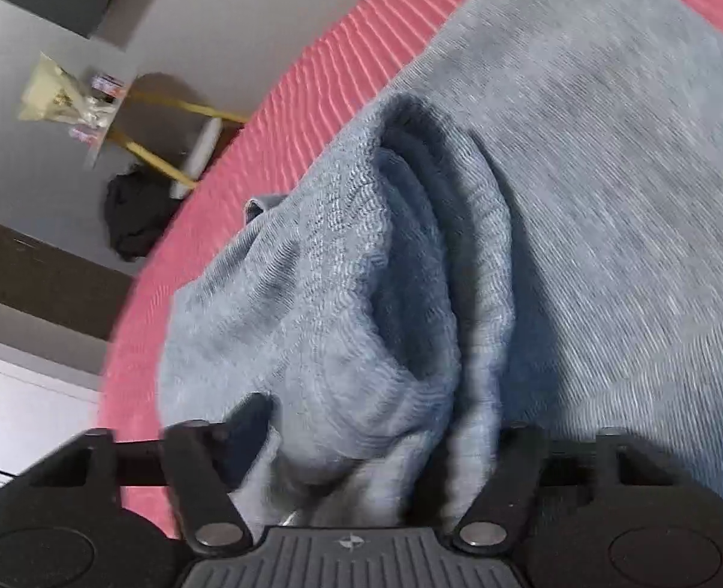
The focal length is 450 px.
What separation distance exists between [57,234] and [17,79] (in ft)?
3.795

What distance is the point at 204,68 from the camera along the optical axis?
166.6 cm

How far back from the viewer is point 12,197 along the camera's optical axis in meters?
2.059

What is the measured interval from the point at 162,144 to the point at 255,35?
0.705m

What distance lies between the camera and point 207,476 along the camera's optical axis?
0.235 ft

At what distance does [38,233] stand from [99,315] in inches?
30.79

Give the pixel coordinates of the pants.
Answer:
[616,192]

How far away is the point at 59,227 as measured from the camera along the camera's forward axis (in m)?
2.327

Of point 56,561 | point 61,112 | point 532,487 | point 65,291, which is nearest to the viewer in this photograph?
point 56,561

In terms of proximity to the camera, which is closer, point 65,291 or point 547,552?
point 547,552

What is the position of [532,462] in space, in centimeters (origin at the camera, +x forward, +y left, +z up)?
(7.6, -3.2, -3.2)

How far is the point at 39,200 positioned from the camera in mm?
2123

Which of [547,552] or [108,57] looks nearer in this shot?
[547,552]

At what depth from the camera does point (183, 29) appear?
58.89 inches

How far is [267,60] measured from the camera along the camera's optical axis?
5.510 ft

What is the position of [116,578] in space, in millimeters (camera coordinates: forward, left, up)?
(43, 32, -37)

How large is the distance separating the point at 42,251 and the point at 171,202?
4.547 ft

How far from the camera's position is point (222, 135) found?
5.606 ft
